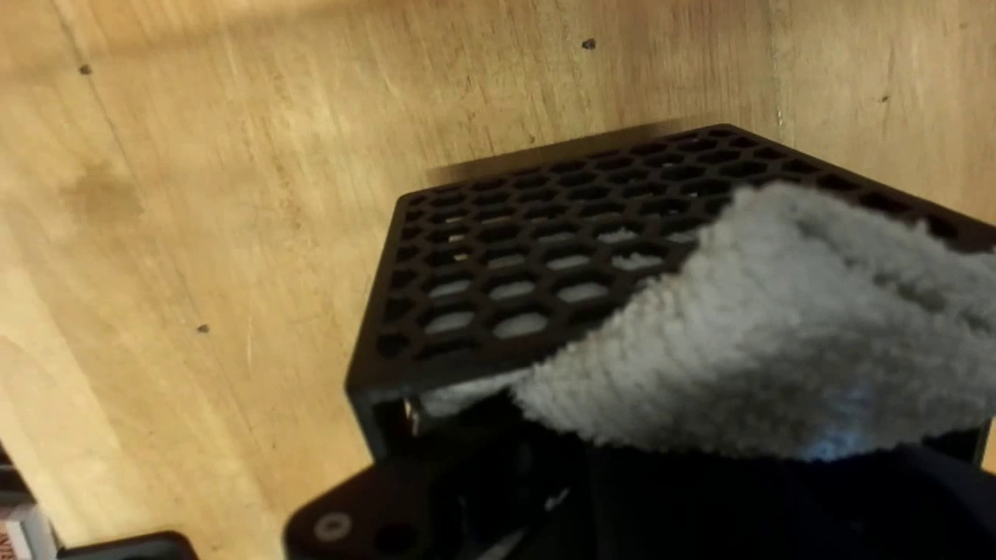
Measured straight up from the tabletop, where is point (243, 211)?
0.0 cm
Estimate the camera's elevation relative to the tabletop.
27.6 cm
